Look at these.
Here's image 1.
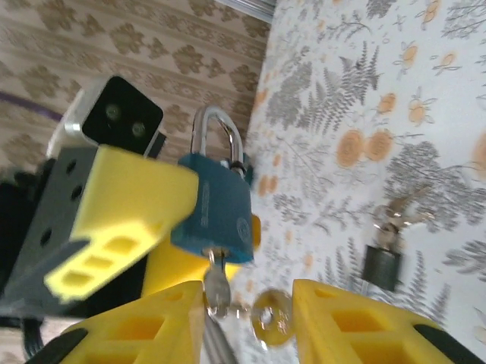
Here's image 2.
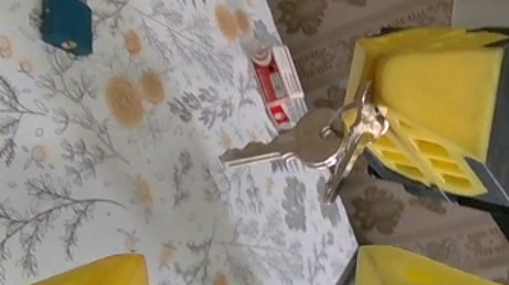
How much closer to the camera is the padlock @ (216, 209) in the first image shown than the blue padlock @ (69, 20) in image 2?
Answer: 291 mm
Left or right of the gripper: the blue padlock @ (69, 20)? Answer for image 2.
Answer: left
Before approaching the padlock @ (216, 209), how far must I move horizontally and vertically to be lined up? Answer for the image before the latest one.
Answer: left 11 mm; up 18 mm
